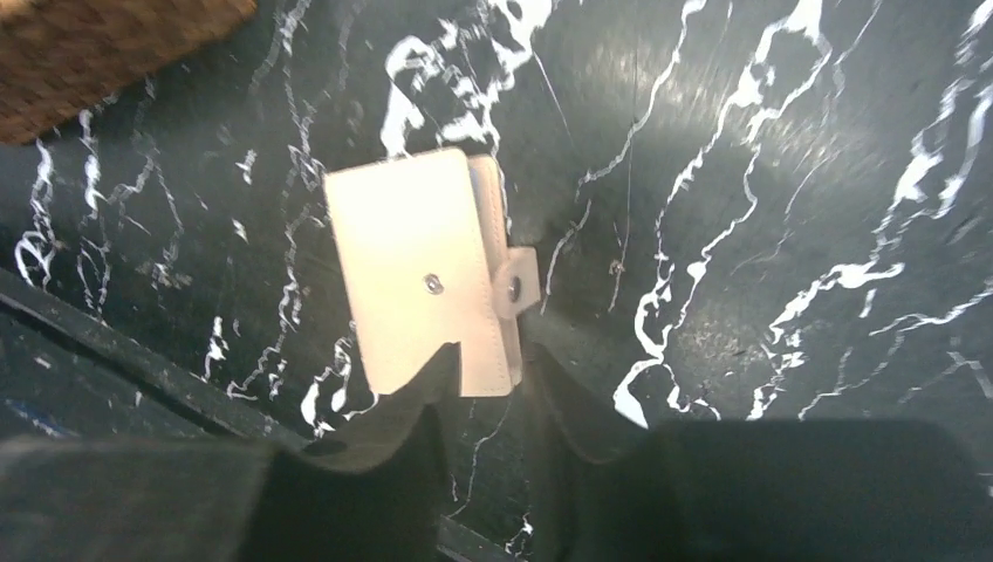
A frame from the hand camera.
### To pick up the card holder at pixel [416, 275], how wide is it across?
~3.4 in.

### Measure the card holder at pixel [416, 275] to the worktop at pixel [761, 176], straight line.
~5.6 in.

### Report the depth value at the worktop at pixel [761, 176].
~7.5 in.

